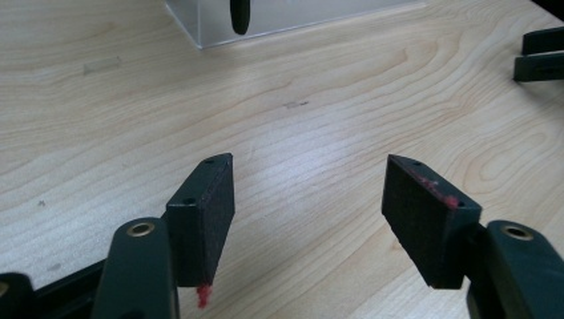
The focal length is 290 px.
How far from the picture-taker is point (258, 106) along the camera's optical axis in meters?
0.192

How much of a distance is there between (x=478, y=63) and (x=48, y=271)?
0.374 m

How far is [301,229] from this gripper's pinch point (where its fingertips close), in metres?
0.050

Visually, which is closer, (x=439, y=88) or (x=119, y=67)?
(x=119, y=67)

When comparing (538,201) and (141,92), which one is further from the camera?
(538,201)

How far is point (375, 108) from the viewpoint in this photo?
0.219m

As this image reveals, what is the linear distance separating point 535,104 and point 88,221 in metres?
0.371

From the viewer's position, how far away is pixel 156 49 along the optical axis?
0.653 ft

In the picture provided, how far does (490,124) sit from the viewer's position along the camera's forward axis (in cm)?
24.2

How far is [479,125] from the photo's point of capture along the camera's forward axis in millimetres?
238

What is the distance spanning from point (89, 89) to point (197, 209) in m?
0.146

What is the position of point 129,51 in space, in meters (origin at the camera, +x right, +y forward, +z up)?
(-0.103, 0.193, 0.073)

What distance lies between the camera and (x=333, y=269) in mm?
146

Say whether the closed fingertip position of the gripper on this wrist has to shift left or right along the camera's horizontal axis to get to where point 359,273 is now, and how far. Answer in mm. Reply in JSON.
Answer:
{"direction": "right", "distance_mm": 30}

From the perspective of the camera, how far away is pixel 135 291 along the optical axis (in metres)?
0.050

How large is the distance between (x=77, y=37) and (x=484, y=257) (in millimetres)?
241

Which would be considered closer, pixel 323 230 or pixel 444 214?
pixel 444 214

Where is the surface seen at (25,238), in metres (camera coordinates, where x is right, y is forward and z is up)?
(-0.110, 0.123, -0.034)

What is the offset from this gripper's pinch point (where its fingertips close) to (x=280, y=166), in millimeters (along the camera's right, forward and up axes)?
(-11, 58, 3)

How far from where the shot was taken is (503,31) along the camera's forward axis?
0.350 m

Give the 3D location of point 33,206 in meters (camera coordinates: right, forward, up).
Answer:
(-0.113, 0.130, -0.021)

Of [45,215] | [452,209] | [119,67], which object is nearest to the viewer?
[452,209]

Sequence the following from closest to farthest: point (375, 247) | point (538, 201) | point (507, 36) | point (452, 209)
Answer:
point (452, 209)
point (375, 247)
point (538, 201)
point (507, 36)

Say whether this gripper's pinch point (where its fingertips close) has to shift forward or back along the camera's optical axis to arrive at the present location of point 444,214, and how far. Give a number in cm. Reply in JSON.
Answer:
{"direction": "back", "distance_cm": 4.3}

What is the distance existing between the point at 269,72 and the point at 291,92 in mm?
24

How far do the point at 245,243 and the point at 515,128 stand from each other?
0.252 m

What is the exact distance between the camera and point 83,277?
6.0 centimetres
